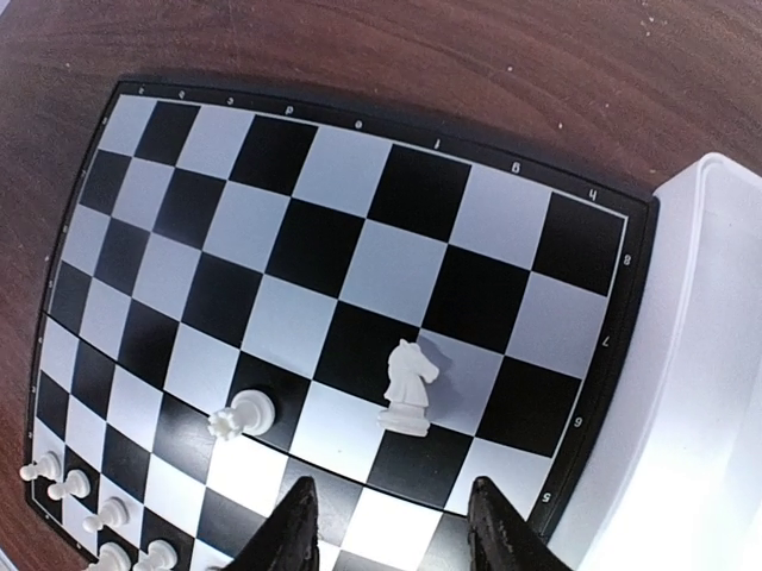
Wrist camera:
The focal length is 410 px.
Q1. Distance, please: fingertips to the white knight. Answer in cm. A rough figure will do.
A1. Roughly 5 cm.

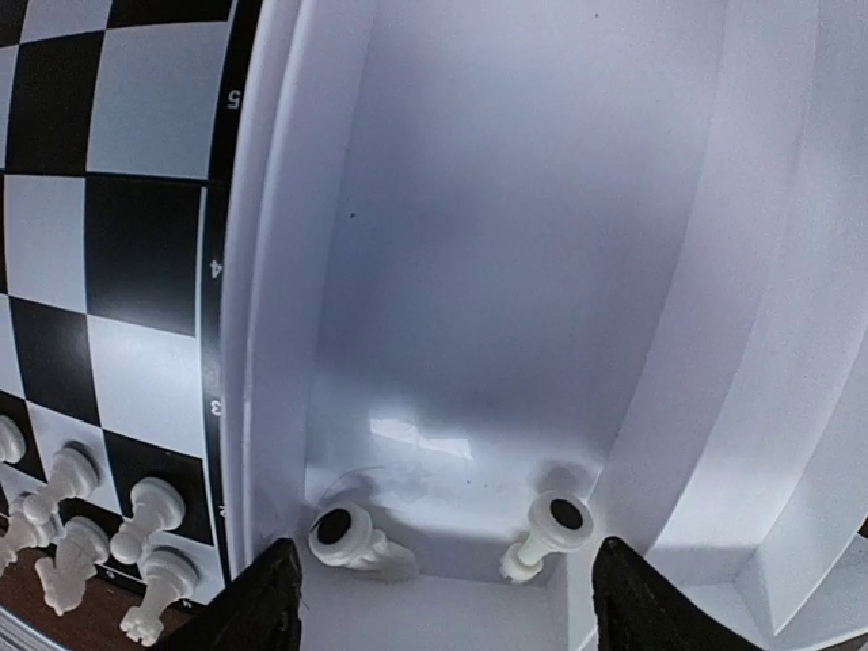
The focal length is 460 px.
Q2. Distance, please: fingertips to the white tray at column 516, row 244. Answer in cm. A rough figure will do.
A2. Roughly 7 cm.

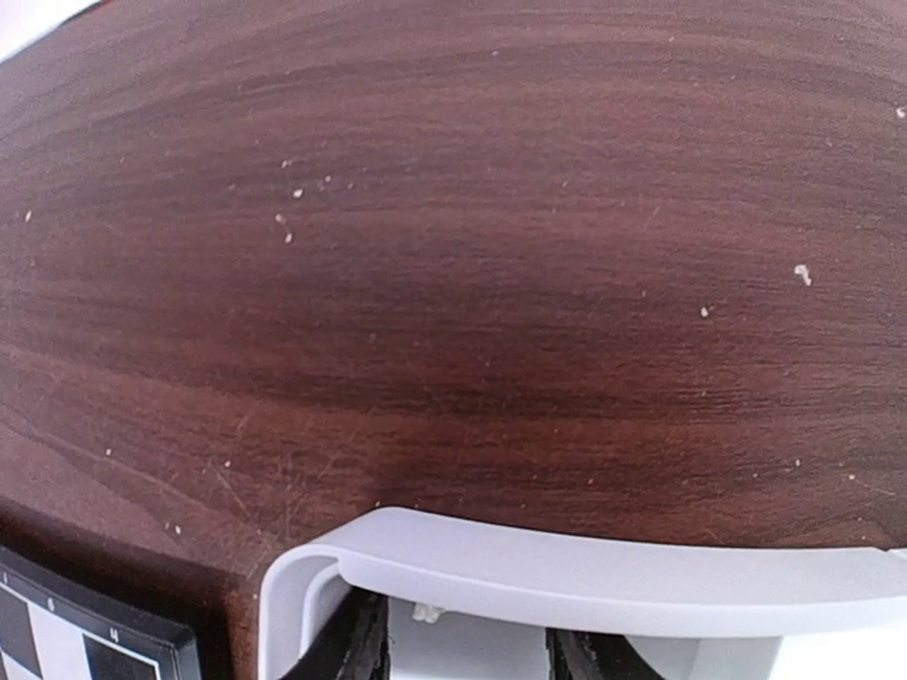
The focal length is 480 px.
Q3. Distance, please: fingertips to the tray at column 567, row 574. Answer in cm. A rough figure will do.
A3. Roughly 3 cm.

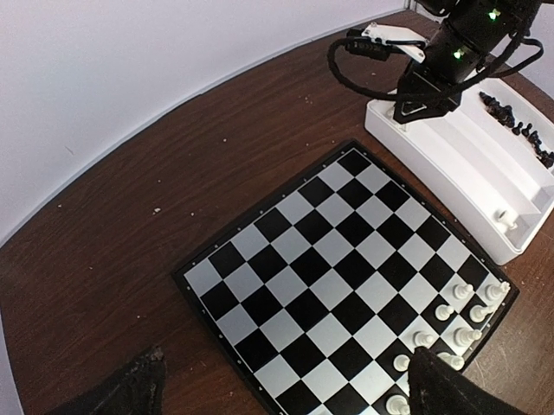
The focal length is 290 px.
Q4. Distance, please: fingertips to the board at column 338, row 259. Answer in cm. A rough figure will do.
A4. Roughly 21 cm.

